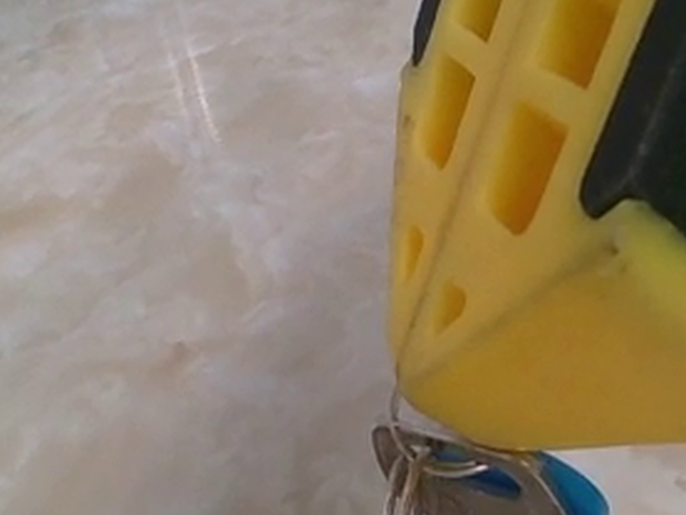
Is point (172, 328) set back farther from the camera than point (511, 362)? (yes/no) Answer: Yes.
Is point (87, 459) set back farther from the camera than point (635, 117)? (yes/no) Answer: Yes.
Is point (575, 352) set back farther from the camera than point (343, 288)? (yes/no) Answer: No.
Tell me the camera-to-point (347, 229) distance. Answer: 404 millimetres.
